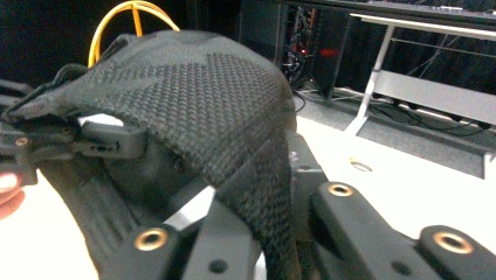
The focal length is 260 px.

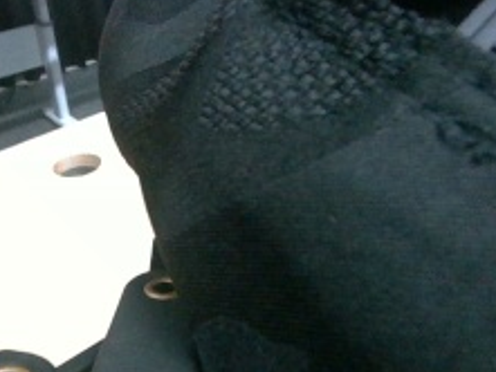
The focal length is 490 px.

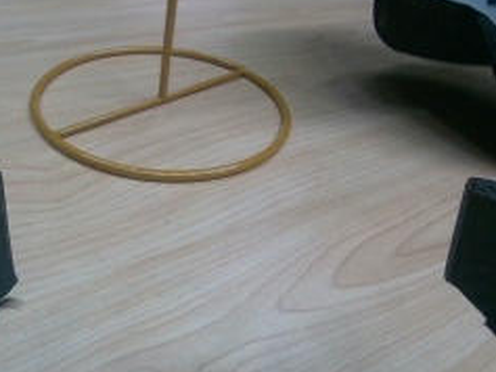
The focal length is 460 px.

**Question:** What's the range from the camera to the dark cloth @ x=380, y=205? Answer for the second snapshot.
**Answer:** The depth is 0.2 feet.

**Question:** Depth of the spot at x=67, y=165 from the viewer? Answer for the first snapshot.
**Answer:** The spot at x=67, y=165 sits about 0.5 feet away.

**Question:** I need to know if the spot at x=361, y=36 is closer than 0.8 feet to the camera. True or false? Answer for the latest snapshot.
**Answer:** False

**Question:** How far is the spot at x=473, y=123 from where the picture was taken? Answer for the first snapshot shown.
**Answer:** About 5.9 feet.

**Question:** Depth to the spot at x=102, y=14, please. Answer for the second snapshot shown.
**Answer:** 7.5 feet from the camera.

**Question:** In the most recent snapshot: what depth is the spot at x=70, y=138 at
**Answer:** Around 0.8 feet.

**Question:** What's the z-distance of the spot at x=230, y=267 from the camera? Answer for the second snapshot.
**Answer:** Looks like 0.2 feet.

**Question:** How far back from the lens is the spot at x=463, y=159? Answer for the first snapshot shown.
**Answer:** Looks like 5.0 feet.

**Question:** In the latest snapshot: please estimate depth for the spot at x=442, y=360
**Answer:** Roughly 0.6 feet from the viewpoint.

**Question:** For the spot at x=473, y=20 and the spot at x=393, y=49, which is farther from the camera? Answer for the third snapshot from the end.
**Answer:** That would be the spot at x=393, y=49.

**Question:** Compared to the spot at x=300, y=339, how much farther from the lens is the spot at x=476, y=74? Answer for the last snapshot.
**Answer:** 0.8 feet behind.

